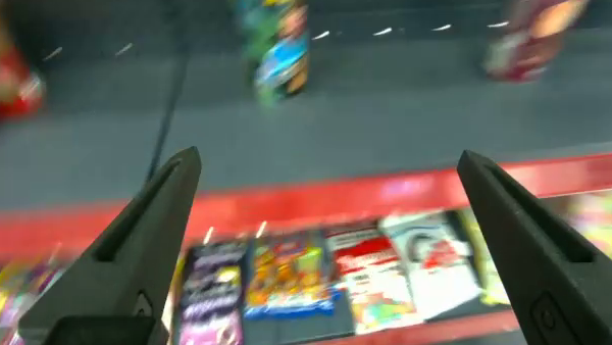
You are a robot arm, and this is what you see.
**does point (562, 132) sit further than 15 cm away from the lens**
Yep.

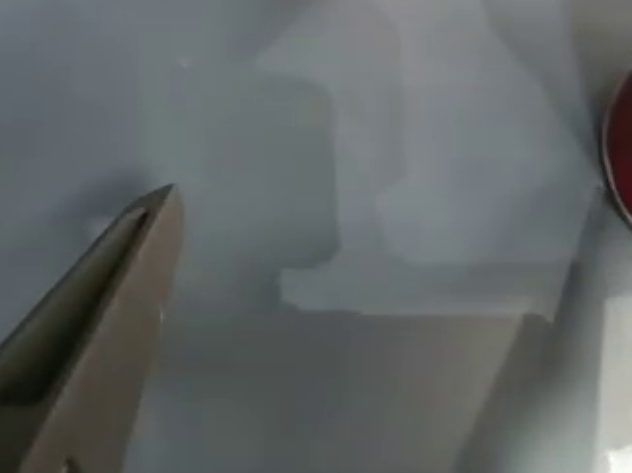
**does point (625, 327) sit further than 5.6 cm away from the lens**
Yep.

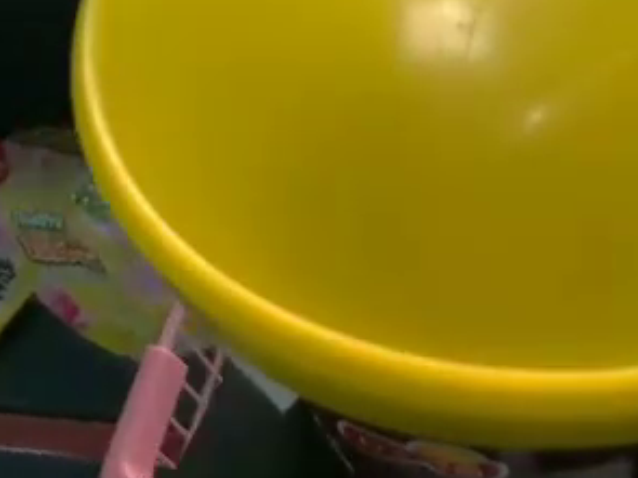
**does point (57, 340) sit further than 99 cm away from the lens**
Nope.

